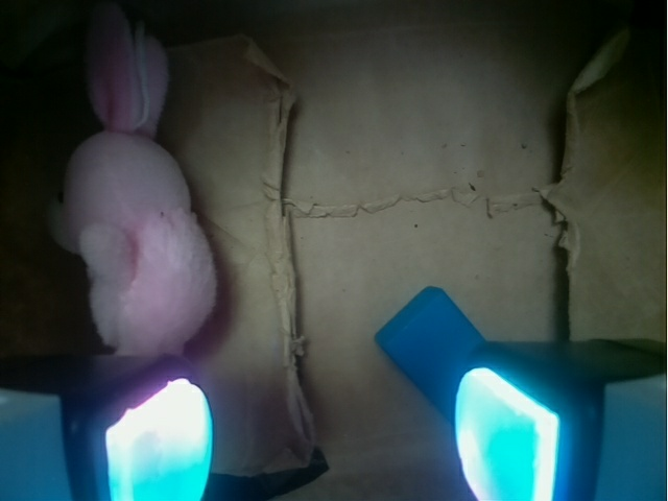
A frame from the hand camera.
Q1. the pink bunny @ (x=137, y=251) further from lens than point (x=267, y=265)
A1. no

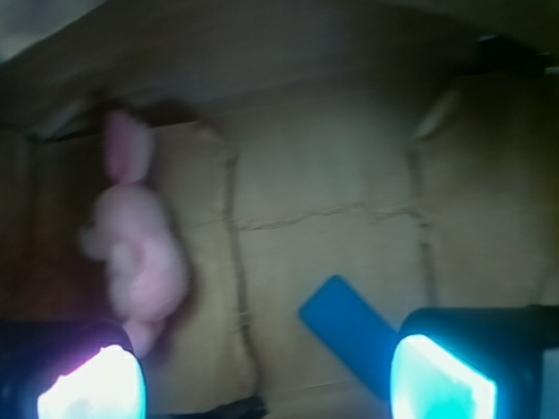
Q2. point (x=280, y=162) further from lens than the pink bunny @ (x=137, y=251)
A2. yes

